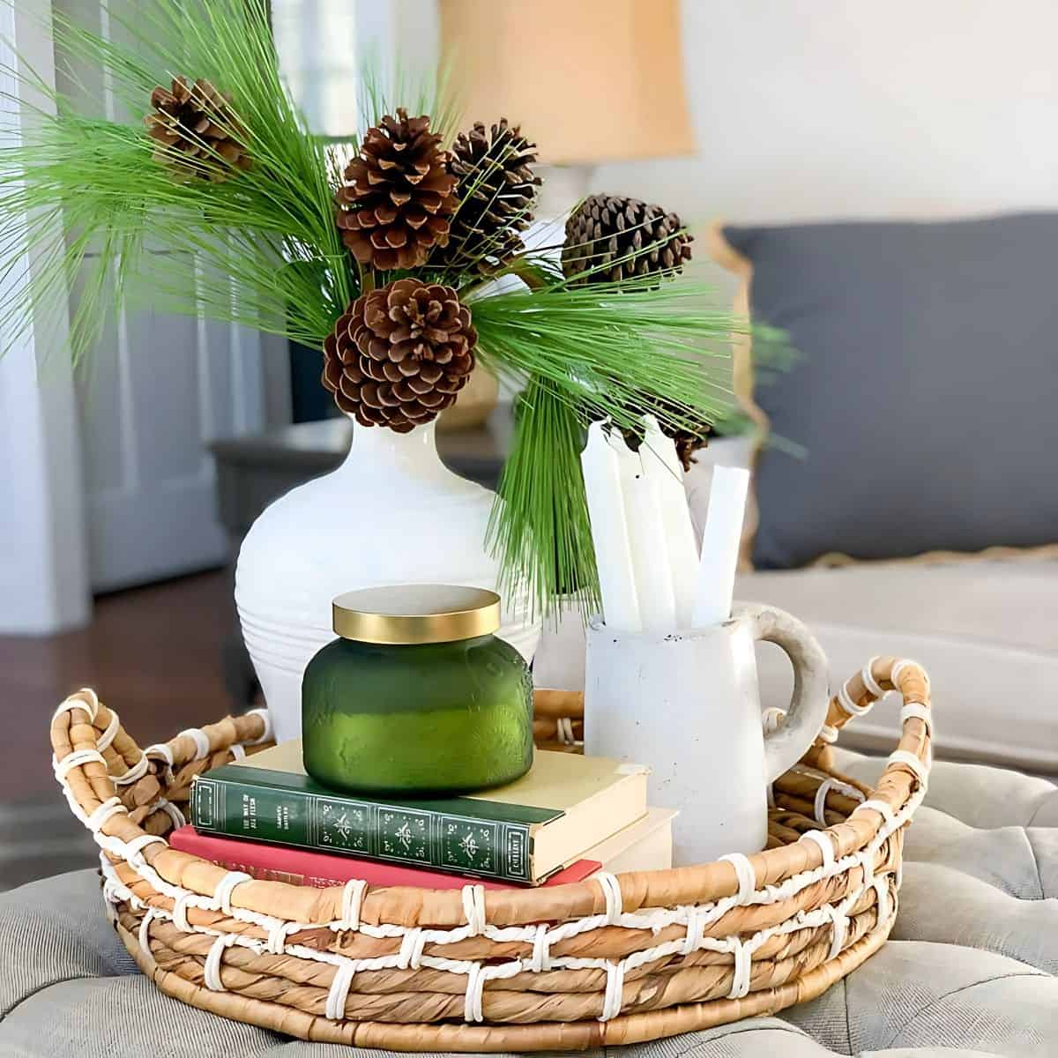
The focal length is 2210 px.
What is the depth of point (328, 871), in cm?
106.1
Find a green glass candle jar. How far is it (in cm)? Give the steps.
Location: (416, 694)
Endpoints: (301, 704), (530, 686)
Size in the image = √((530 − 301)² + (704 − 686)²) = 230 px
True size ≈ 11.2 cm
Depth = focal length × true size ÷ size in the image = 2210 × 11.2 ÷ 230 = 107.6 cm
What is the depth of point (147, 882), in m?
1.06
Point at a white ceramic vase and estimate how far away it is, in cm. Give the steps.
Location: (359, 552)
Endpoints: (244, 635), (464, 480)
Size in the image = √((464 − 244)² + (635 − 480)²) = 269 px
True size ≈ 15.2 cm
Depth = focal length × true size ÷ size in the image = 2210 × 15.2 ÷ 269 = 124.9 cm
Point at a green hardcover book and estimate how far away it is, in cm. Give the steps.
Location: (428, 827)
Endpoints: (190, 805), (638, 818)
Size in the image = √((638 − 190)² + (818 − 805)²) = 448 px
True size ≈ 21.6 cm
Depth = focal length × true size ÷ size in the image = 2210 × 21.6 ÷ 448 = 106.6 cm
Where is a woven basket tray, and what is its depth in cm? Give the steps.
Location: (508, 931)
Endpoints: (108, 905), (895, 899)
Size in the image = √((895 − 108)² + (905 − 899)²) = 787 px
True size ≈ 36.9 cm
Depth = focal length × true size ÷ size in the image = 2210 × 36.9 ÷ 787 = 103.6 cm
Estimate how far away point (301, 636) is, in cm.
124.2
